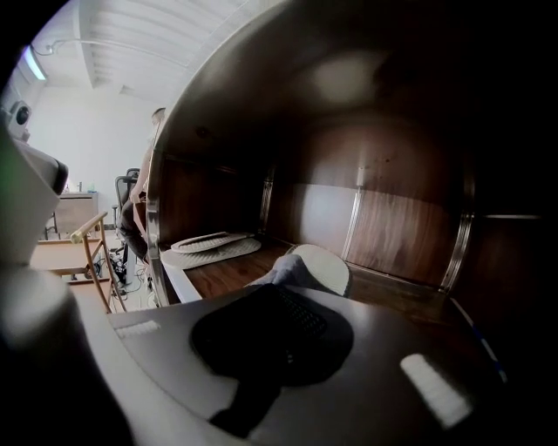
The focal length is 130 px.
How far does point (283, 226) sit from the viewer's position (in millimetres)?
526

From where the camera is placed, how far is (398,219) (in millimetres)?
291

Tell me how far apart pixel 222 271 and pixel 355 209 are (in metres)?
0.393

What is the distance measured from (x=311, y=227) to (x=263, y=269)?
0.250 metres

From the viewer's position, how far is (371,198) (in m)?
0.335

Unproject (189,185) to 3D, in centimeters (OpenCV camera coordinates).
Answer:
(-24.0, -9.4, 31.6)

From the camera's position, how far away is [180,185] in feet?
0.969

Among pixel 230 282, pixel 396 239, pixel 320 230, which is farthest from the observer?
pixel 320 230

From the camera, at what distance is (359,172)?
0.337 m

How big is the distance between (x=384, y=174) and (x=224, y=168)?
48.7 cm

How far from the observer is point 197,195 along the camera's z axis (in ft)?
1.124

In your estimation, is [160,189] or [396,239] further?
[396,239]

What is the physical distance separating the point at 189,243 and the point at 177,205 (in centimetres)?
11.8

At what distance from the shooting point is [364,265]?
350 millimetres

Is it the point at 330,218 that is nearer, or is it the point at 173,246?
the point at 173,246

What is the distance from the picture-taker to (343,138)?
0.316m

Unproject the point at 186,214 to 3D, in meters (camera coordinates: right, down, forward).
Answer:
(-0.254, -0.015, 0.325)

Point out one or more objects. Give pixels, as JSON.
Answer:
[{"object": "grey slipper", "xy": [328, 266]}]
